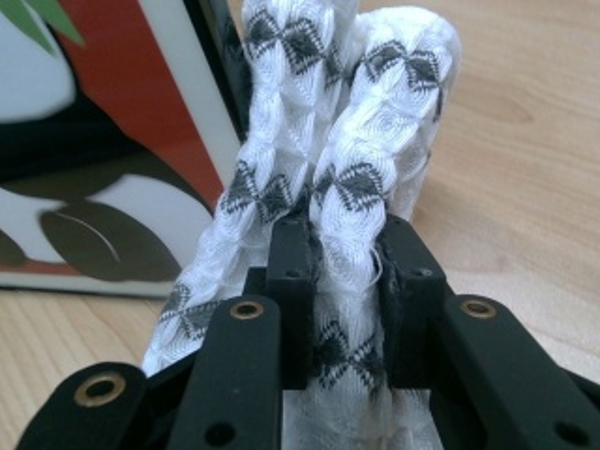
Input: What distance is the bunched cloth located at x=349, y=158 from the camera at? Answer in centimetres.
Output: 8.7 centimetres
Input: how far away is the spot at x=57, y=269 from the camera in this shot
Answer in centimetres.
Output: 16.5 centimetres
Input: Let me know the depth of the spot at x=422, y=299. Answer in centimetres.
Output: 7.3 centimetres
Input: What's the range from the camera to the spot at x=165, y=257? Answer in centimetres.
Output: 14.4 centimetres
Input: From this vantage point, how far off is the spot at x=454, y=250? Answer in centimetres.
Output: 14.4 centimetres
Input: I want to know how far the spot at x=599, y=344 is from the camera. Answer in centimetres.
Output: 12.0 centimetres
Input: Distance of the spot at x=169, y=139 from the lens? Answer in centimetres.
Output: 10.2 centimetres
